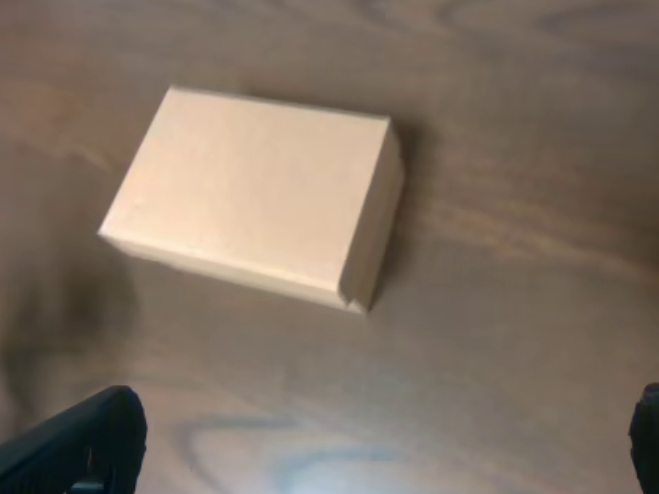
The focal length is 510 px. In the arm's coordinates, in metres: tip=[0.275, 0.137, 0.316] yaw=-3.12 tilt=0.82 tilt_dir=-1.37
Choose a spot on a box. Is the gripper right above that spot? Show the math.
Box: pixel (257, 195)
Going straight down, the gripper lands at: (459, 435)
Gap right in the image ≈ -0.135 m
Gap up in the image ≈ 0.163 m
Image right, in the arm's axes = (cos(yaw), sin(yaw)) = (cos(-3.12), sin(-3.12)) = (-1.000, -0.022)
Image up, in the arm's axes = (-sin(yaw), cos(yaw)) = (0.022, -1.000)
Move = gap right × image right + gap up × image up = -0.135 × (-1.000, -0.022) + 0.163 × (0.022, -1.000) = (0.139, -0.160) m
Goal = tip + move = (0.275, 0.137) + (0.139, -0.160) = (0.414, -0.023) m
Length of the move = √(0.139² + (-0.160)²) = 0.212 m
Lined up (within 0.02 m)? 0.212 ≥ 0.02, so no
